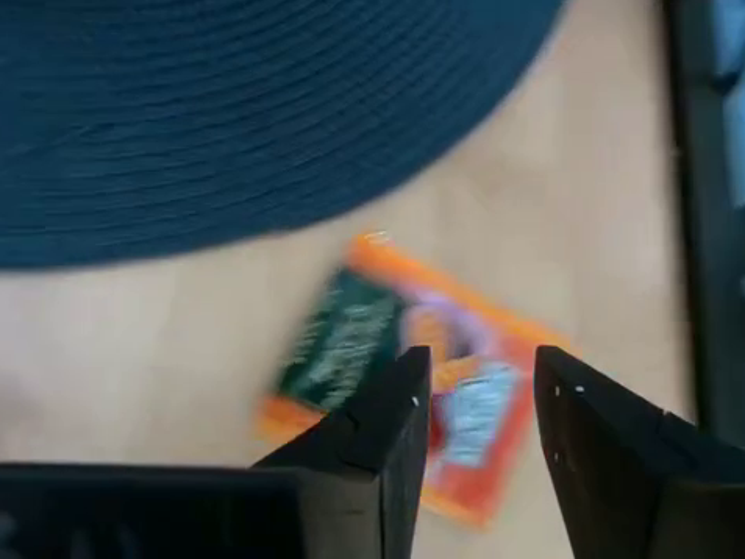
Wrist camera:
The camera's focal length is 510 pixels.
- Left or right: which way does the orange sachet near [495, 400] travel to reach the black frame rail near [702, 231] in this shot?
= right
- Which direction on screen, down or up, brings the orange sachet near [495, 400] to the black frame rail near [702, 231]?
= up
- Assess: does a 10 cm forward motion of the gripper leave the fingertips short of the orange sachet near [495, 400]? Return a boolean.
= false
